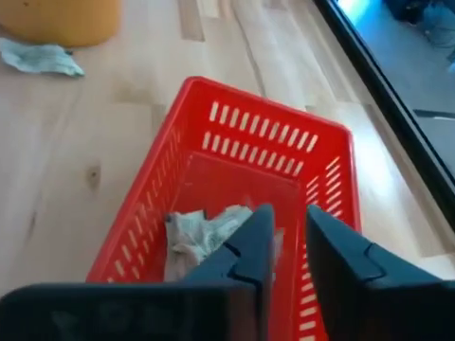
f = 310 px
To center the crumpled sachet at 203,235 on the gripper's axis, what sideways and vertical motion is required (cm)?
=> Left by 4.6 cm, then down by 4.1 cm
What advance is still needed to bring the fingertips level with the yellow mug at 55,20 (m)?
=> 0.171 m
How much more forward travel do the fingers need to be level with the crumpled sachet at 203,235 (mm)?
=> 54 mm
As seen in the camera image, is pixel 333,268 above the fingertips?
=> No
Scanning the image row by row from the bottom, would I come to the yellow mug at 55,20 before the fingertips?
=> No
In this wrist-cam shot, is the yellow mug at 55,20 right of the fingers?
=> No
